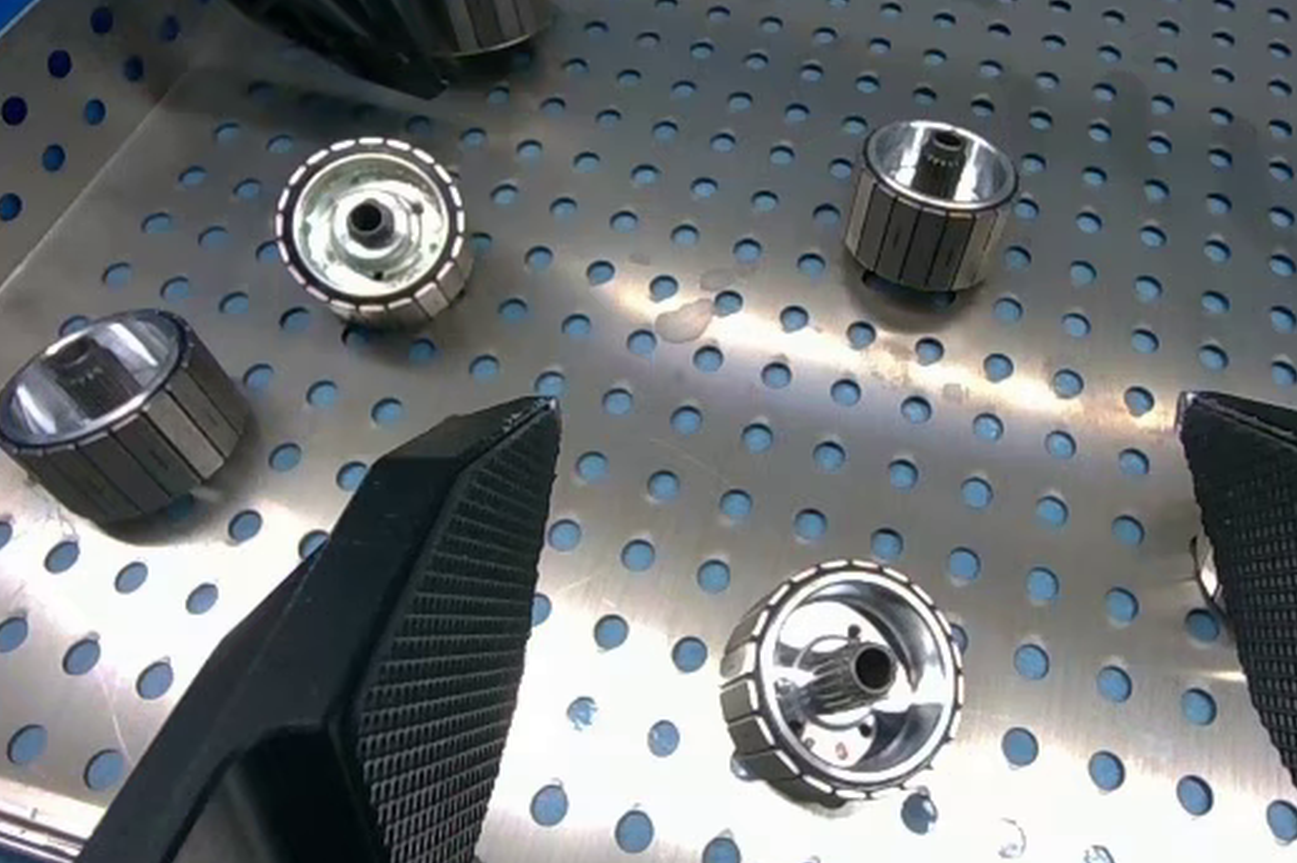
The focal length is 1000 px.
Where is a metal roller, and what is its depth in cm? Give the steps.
Location: (126, 412)
Edges: (59, 341), (180, 495)
Size in pixels = sqrt((180 - 59)^2 + (495 - 341)^2) = 196 px
True size: about 3.7 cm
Depth = focal length * true size / size in pixels = 1000 * 3.7 / 196 = 18.9 cm
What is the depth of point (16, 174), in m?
0.224
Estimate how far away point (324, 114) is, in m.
0.260
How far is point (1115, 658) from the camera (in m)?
0.192
